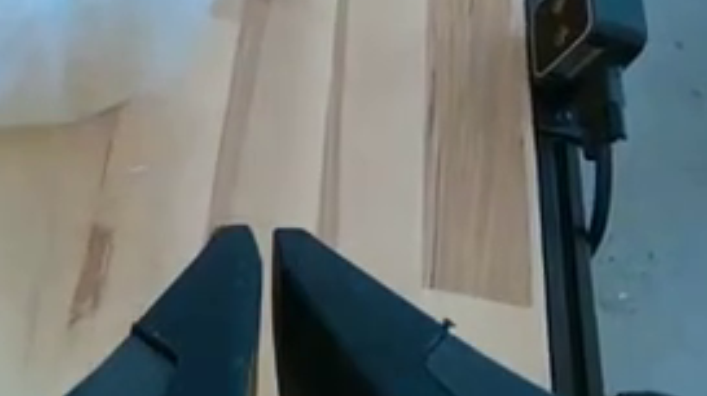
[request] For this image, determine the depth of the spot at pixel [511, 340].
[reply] 35.0 cm
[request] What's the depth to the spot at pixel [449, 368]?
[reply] 7.2 cm
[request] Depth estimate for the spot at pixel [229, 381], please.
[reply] 6.6 cm
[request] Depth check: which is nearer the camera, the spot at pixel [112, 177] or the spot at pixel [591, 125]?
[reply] the spot at pixel [112, 177]
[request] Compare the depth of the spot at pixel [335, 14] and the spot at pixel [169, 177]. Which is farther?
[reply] the spot at pixel [335, 14]
